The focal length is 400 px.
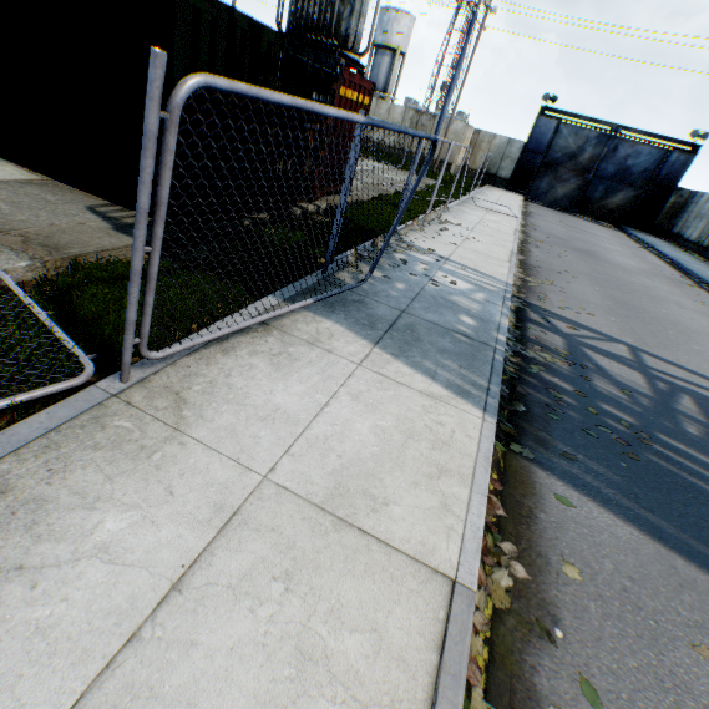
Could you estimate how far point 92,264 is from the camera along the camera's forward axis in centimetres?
453

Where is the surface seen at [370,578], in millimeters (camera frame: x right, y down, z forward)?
(90, 1279, 2246)

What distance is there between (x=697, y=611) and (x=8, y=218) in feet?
26.5

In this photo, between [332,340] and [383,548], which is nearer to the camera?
[383,548]

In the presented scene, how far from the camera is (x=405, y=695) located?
5.96ft

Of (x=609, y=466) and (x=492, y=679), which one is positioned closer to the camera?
(x=492, y=679)

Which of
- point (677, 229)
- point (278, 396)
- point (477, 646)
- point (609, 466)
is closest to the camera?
point (477, 646)

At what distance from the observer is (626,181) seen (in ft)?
103

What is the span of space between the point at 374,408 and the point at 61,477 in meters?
2.35

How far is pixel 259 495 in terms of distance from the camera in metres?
2.51

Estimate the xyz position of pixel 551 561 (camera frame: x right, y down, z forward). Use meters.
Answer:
(1.44, 1.52, 2.95)

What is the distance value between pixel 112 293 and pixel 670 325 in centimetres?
1158

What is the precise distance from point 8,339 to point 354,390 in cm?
295

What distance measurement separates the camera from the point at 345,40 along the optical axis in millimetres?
12943

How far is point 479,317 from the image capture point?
20.9ft

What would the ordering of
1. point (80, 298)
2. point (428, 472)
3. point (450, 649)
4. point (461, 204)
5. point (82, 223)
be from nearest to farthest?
point (450, 649) < point (428, 472) < point (80, 298) < point (82, 223) < point (461, 204)

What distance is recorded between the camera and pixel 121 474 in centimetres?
237

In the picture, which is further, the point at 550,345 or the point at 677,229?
the point at 677,229

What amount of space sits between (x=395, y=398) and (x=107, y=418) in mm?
2408

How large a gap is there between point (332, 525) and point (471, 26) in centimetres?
2613

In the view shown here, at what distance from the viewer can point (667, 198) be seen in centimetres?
3086

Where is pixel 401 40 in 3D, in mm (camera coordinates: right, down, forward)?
(5162, -34655, 45171)

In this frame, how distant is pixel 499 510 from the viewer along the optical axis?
10.6ft
